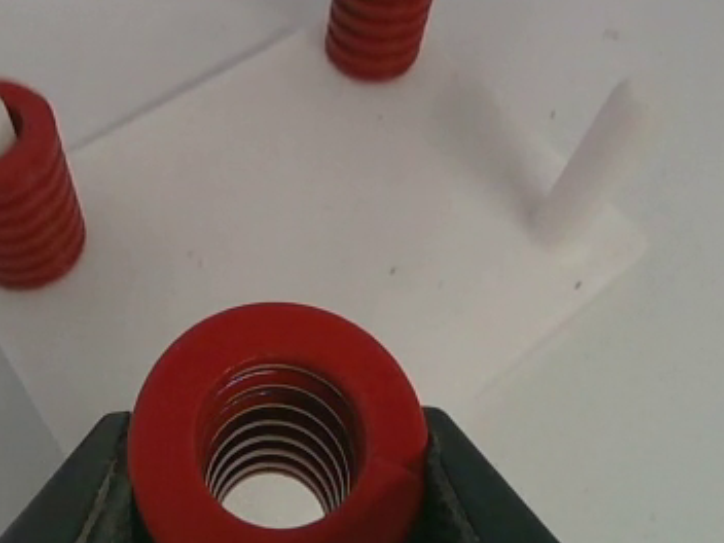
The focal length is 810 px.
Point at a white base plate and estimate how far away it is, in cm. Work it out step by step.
Location: (286, 182)
Endpoints: (43, 417), (515, 133)
Apparent size = sqrt((515 - 43)**2 + (417 - 133)**2) = 551 px
Physical size ~ 16.2 cm
Depth = focal length * physical size / apparent size = 810 * 16.2 / 551 = 23.8 cm
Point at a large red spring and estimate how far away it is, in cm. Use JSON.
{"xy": [13, 206], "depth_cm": 18.2}
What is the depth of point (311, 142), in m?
0.243
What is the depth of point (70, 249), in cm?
21.1
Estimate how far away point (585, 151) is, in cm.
22.0
